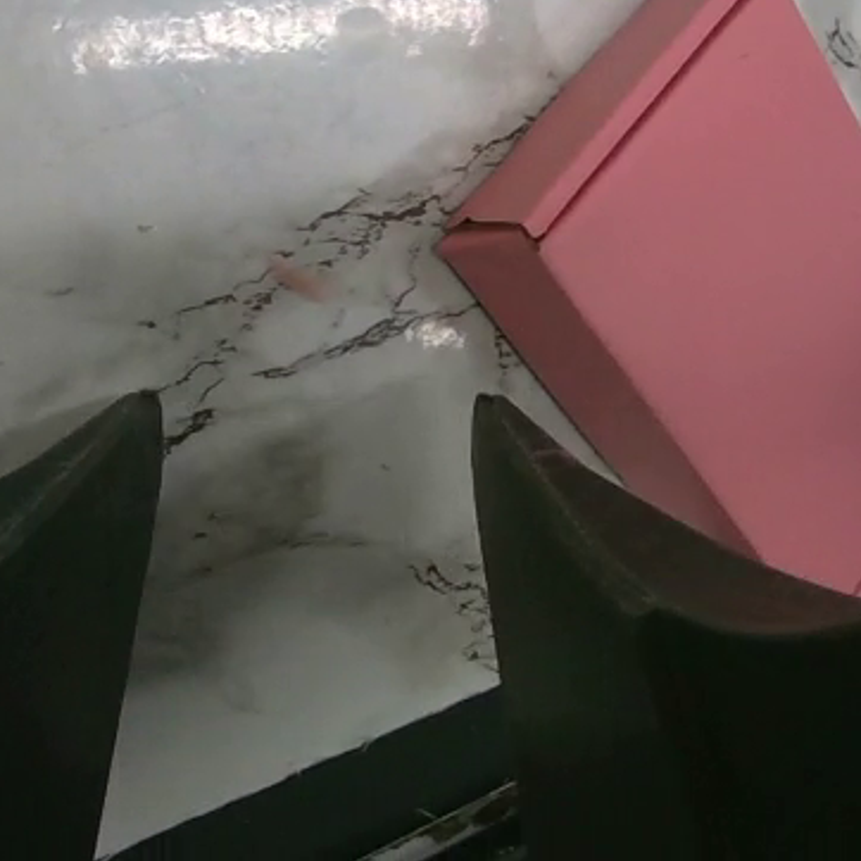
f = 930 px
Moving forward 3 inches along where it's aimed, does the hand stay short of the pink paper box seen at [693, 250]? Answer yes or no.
No
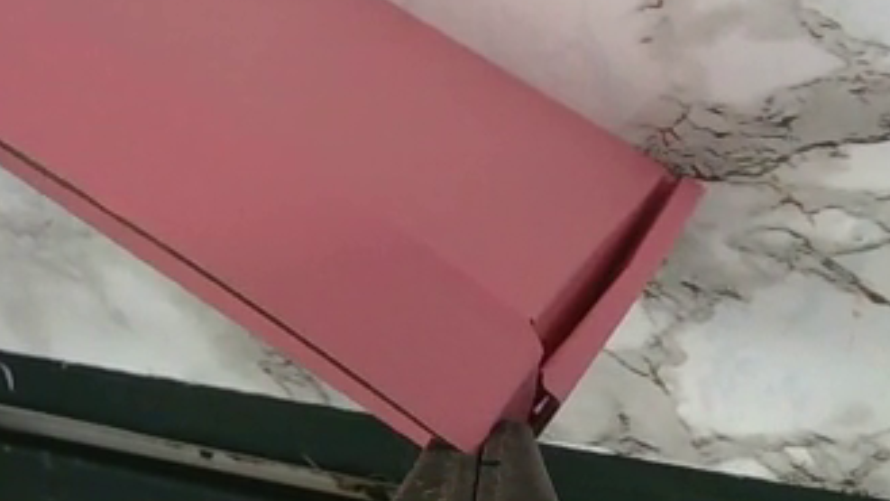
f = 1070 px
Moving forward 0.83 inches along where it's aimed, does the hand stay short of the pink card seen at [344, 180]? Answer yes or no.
Yes
